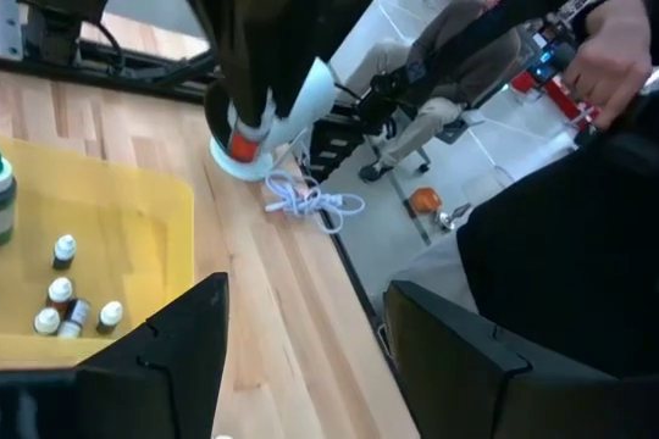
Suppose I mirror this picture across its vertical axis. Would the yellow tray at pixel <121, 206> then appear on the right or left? right
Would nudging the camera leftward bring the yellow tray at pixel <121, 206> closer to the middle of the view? yes
